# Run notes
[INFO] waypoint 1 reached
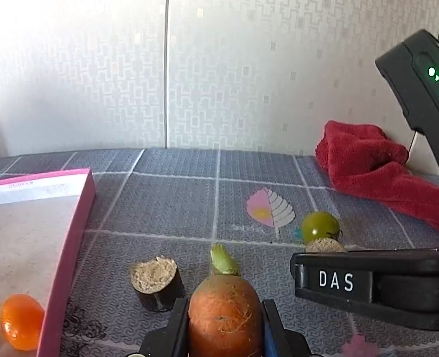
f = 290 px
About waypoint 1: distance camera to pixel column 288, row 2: 30.6 centimetres.
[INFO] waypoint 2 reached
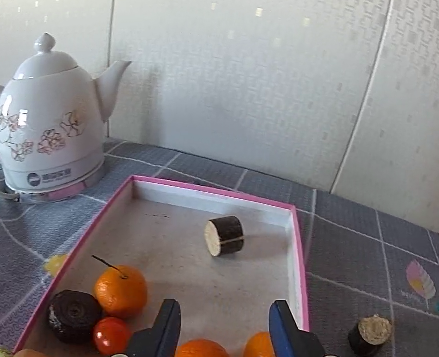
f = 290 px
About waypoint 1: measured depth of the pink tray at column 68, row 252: 18.5 centimetres.
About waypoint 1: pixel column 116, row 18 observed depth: 31.1 centimetres.
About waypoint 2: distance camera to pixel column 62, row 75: 27.8 centimetres.
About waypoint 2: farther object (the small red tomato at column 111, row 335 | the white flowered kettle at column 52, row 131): The white flowered kettle.
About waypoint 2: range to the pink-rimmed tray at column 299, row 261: 23.1 centimetres.
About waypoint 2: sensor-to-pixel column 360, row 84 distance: 33.6 centimetres.
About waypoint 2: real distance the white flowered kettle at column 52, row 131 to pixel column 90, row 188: 9.4 centimetres.
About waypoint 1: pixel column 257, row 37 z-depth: 33.1 centimetres.
